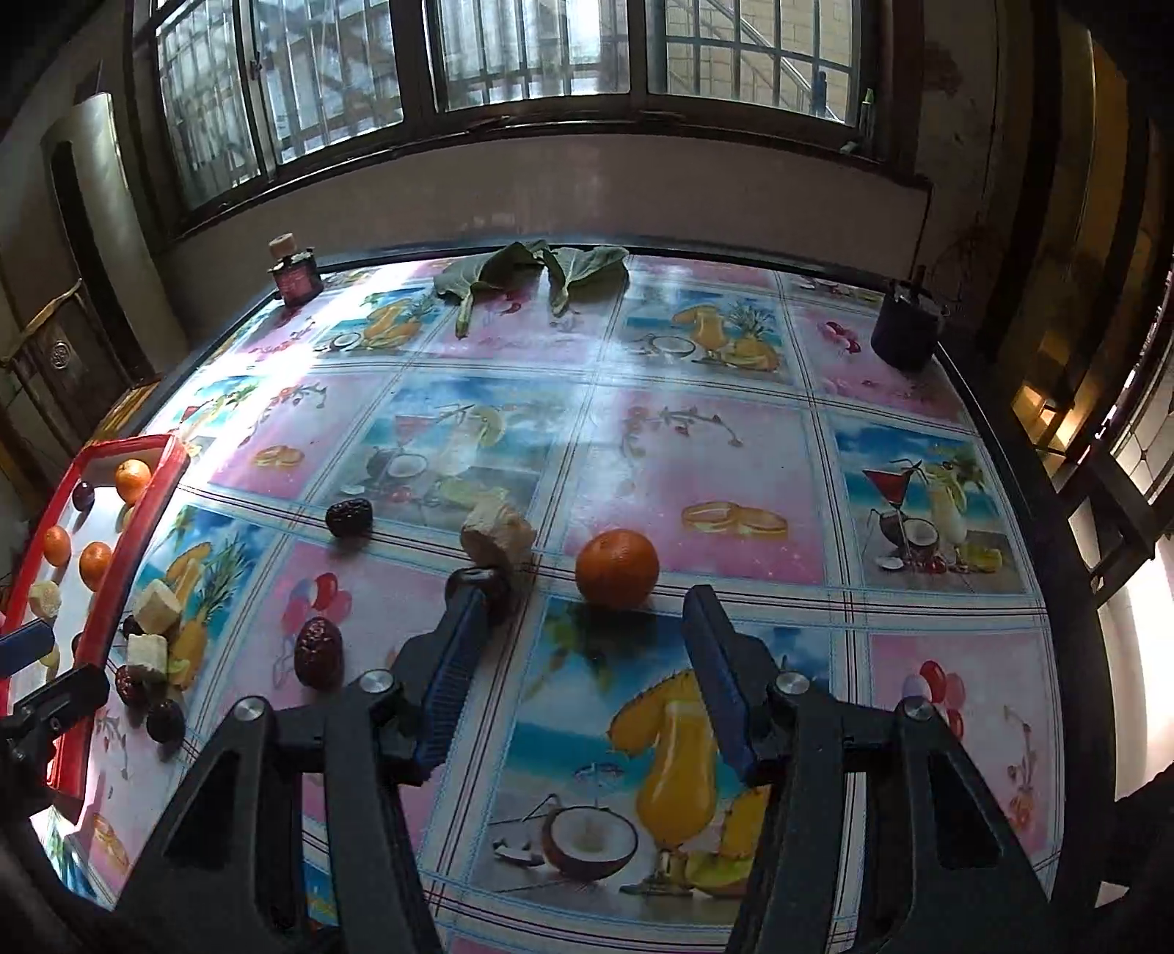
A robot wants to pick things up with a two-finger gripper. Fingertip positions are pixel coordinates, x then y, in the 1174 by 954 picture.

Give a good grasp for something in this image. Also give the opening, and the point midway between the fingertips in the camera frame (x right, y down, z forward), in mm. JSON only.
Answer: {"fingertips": [[551, 580], [681, 583]], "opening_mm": 55, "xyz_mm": [15, 42, 186]}

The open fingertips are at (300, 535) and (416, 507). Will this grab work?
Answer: Yes

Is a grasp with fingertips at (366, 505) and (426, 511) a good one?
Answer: No

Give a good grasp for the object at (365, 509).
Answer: [[354, 563], [361, 493]]

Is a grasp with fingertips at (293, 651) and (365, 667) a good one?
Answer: Yes

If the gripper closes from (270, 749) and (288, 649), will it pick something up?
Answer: No

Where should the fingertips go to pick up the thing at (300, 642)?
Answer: [[291, 645], [371, 661]]

